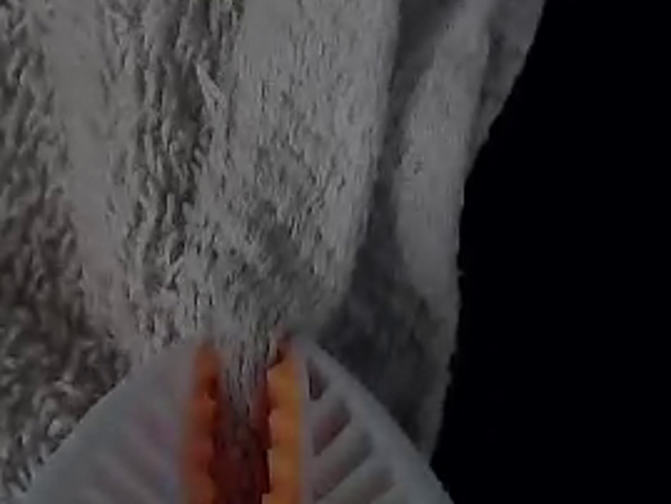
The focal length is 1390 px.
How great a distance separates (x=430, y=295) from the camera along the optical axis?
128mm

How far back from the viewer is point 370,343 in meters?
0.13

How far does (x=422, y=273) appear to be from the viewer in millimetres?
128

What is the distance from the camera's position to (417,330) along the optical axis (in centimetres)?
12.8
